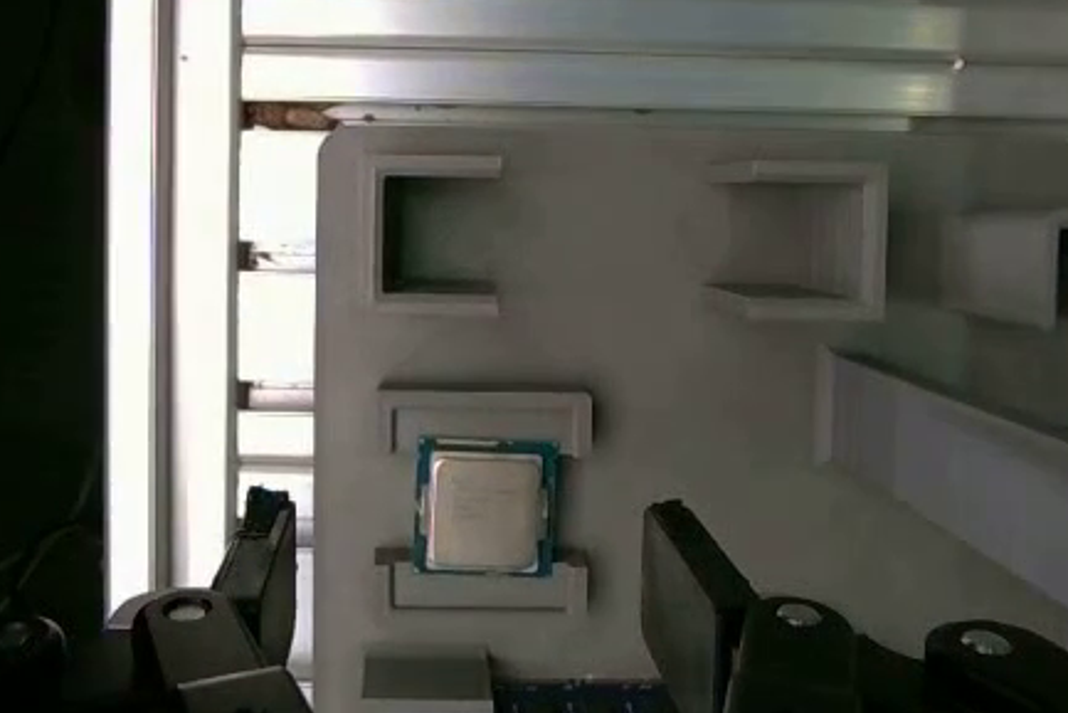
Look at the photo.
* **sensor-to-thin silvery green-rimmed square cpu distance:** 10.2 inches
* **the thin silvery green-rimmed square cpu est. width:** 1.5 inches
